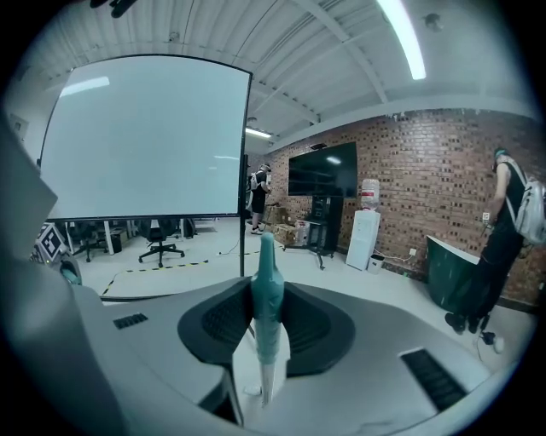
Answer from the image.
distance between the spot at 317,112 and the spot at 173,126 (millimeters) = 2978
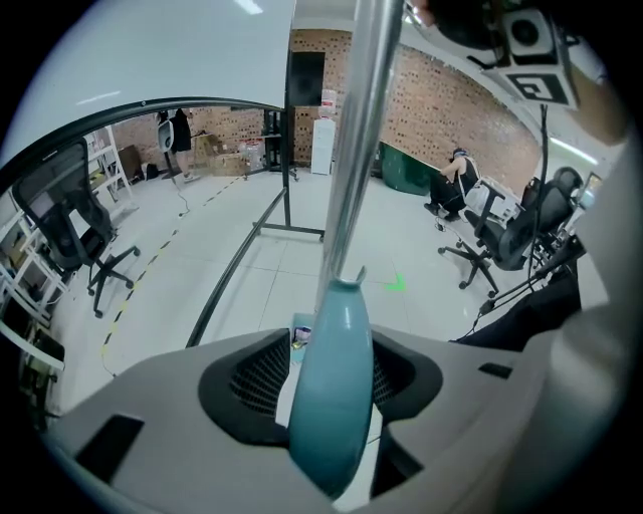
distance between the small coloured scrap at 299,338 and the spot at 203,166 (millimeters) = 3457
